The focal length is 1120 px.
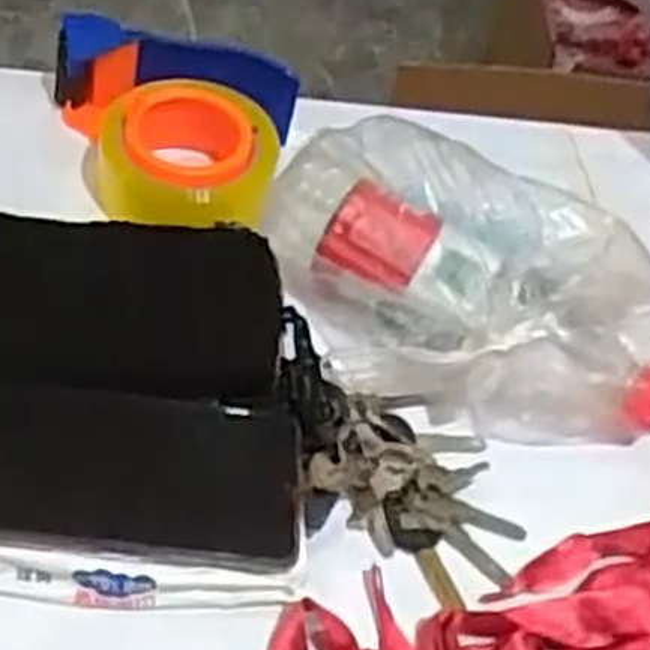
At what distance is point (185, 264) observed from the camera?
602 millimetres

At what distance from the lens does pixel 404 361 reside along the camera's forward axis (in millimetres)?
571

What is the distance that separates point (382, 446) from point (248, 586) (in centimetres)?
9.8

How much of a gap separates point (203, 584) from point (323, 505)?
0.071 meters

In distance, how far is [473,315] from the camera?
57.2cm

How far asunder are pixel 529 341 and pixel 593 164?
0.219 meters

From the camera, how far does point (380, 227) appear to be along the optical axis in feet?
1.957

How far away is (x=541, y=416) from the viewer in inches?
23.24

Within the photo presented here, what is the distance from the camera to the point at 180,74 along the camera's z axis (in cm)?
66.3

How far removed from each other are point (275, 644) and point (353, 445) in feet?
0.342

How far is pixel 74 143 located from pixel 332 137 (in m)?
0.169

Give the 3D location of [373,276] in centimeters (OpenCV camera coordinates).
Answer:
(2.4, -2.6, 59.2)

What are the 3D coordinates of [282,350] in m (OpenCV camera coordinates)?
(-0.022, 0.012, 0.570)

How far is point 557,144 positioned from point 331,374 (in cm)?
27.2

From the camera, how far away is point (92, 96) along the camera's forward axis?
26.53 inches

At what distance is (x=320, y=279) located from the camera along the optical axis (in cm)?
61.3

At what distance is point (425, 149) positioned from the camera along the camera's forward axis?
2.027 ft

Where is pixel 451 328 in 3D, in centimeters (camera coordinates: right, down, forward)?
(6.1, 0.0, 57.4)
